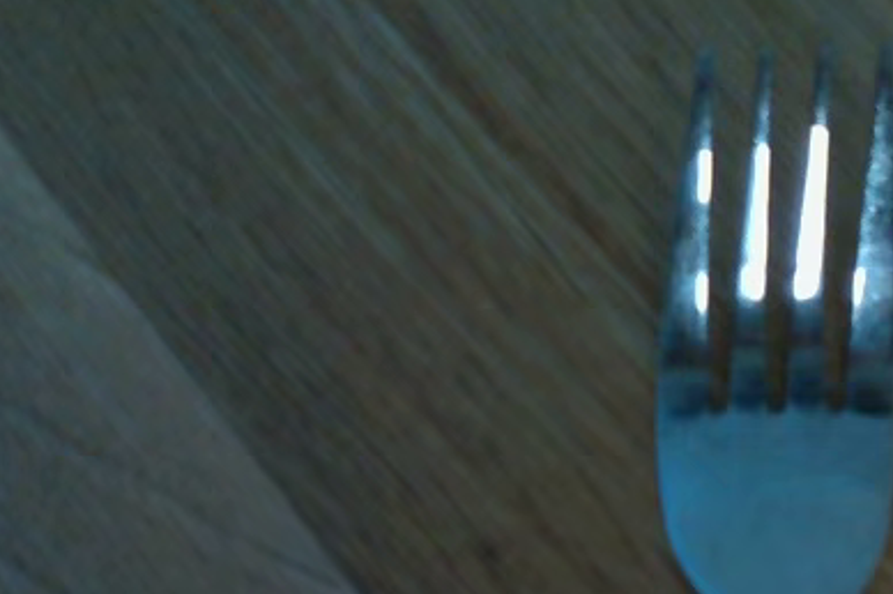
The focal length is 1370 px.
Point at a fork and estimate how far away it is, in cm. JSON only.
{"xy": [774, 477], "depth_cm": 15.9}
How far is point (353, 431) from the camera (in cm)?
16.9
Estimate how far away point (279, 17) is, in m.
0.18
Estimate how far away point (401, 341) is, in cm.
17.0
